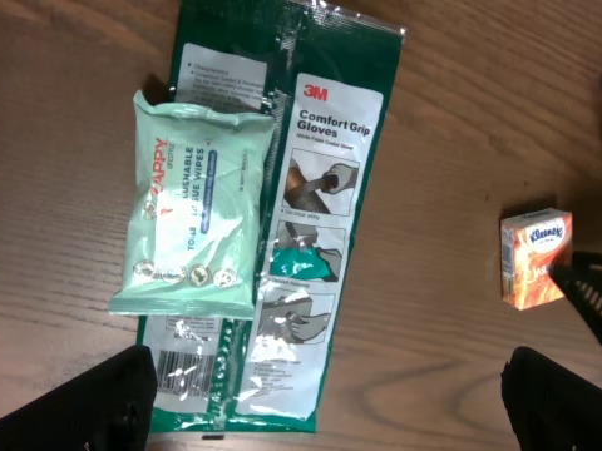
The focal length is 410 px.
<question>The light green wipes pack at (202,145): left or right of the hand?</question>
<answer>Left.</answer>
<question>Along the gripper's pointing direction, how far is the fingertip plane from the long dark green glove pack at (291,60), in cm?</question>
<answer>Roughly 20 cm.</answer>
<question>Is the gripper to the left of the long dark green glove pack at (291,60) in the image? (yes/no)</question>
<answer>No.</answer>
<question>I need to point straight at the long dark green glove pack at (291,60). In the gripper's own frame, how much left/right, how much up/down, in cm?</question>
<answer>Left: 2 cm, then up: 5 cm.</answer>
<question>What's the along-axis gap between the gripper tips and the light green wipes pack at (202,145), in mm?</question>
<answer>Roughly 150 mm.</answer>
